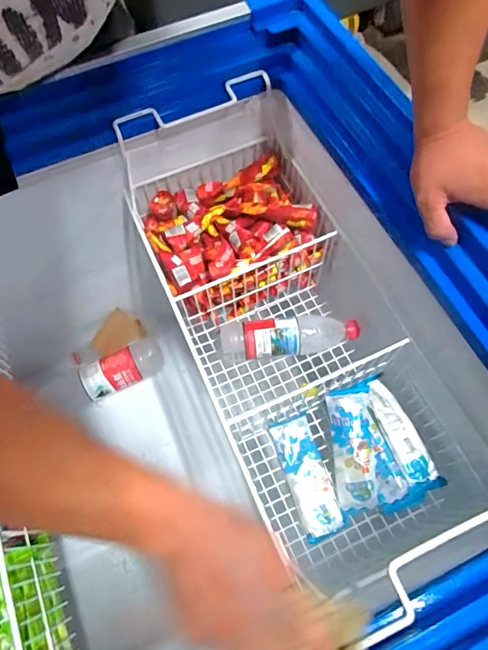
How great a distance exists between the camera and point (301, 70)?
2.037 ft

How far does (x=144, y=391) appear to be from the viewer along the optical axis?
3.371 ft

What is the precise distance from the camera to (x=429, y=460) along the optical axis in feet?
2.043

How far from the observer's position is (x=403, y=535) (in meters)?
0.600

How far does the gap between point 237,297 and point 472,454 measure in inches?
15.83

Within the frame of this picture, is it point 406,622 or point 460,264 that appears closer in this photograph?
point 406,622

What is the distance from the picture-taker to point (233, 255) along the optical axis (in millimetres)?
675

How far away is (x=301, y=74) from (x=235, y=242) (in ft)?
0.832

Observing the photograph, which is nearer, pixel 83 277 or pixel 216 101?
pixel 216 101

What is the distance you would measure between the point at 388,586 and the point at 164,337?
75.9cm

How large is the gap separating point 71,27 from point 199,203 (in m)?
0.477

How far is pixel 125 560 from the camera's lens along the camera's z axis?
2.843 ft

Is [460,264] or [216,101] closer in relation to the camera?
[460,264]

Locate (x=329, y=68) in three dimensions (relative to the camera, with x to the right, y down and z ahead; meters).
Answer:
(0.117, -0.352, 0.595)

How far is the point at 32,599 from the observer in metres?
0.510

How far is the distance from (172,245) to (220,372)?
224mm

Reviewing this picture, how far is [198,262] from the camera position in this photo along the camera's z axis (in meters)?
0.696

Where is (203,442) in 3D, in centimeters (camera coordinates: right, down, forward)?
(-9.5, 27.1, 97.2)

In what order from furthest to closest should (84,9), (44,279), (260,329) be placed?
(44,279) → (260,329) → (84,9)

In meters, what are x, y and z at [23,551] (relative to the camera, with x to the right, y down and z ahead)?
(-0.284, 0.291, 0.539)

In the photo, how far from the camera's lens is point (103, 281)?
34.49 inches

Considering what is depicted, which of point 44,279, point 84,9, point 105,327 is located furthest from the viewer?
point 105,327

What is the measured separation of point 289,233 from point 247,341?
188 mm
